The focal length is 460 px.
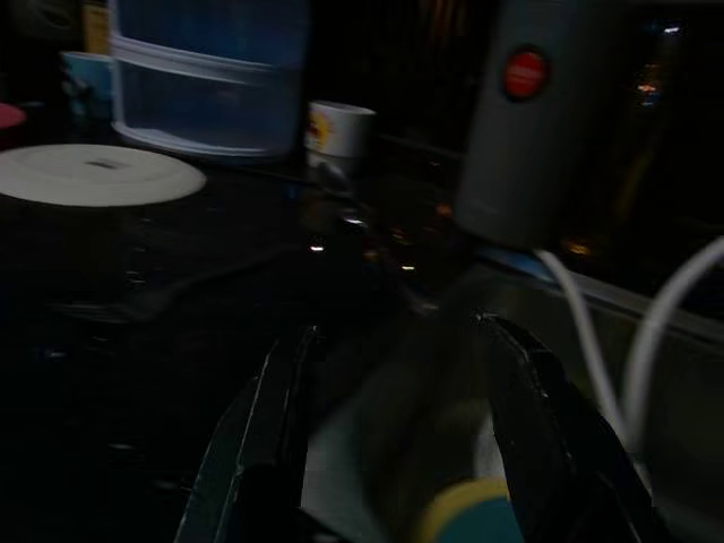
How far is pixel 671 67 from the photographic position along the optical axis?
414 millimetres

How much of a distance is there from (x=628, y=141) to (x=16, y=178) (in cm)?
54.1

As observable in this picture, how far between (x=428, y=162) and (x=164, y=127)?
0.340 m

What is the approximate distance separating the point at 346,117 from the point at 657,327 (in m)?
0.412

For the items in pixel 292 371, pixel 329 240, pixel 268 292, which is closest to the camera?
pixel 292 371

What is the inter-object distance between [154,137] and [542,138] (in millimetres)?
445

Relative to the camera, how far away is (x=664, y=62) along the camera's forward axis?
41.4cm

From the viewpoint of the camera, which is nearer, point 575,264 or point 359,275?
point 359,275

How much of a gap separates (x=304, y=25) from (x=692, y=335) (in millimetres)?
562

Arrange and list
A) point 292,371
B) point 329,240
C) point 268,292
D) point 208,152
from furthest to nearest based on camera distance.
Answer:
point 208,152 > point 329,240 > point 268,292 > point 292,371

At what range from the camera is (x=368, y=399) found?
28.0 centimetres

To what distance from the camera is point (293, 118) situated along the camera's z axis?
637mm

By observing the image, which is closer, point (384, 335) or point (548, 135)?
point (384, 335)

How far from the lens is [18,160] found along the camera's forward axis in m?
0.423

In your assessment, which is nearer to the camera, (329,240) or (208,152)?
(329,240)

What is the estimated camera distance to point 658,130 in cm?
43.5

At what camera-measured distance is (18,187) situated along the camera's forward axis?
36.0cm

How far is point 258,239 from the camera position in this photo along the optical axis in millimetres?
367

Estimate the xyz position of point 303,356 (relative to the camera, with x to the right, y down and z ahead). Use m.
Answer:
(-0.012, 0.019, 0.090)

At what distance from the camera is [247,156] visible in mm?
576

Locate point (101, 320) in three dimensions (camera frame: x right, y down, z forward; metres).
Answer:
(-0.128, 0.028, 0.222)

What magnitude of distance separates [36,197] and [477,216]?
387 millimetres

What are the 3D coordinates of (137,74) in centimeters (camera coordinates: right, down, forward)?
(-27.4, -22.7, 55.3)
